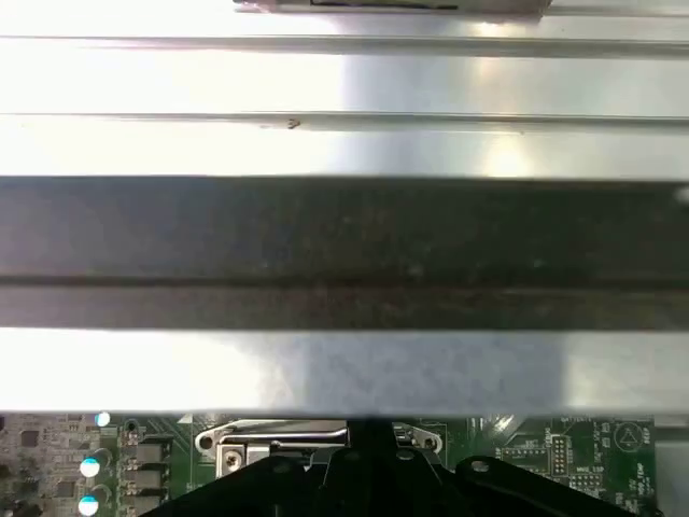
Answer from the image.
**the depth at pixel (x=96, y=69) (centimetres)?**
27.2 centimetres

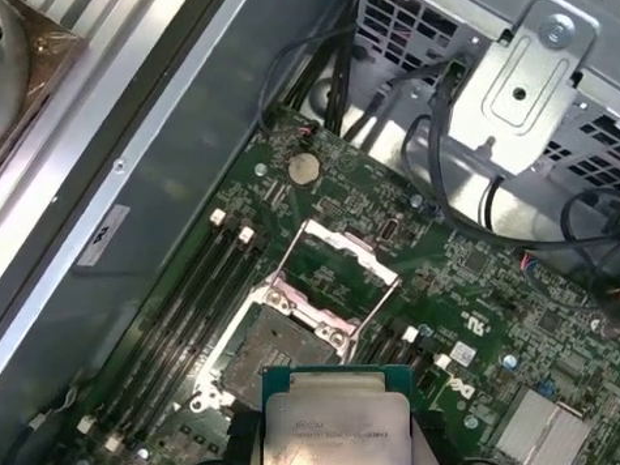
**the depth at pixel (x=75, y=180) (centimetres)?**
18.1 centimetres

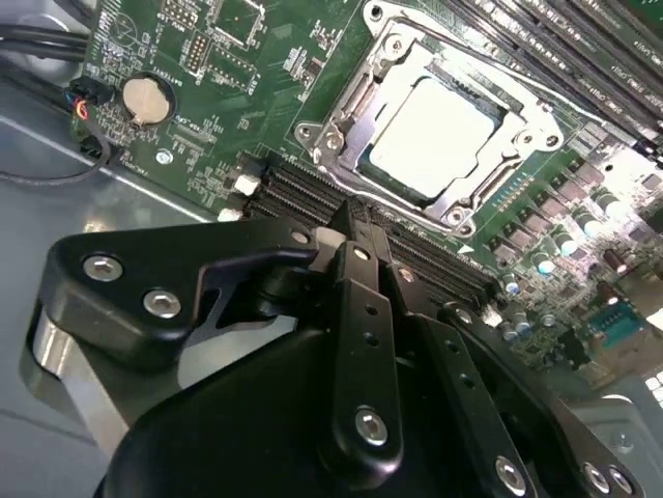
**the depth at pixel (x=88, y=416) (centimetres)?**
6.8 centimetres

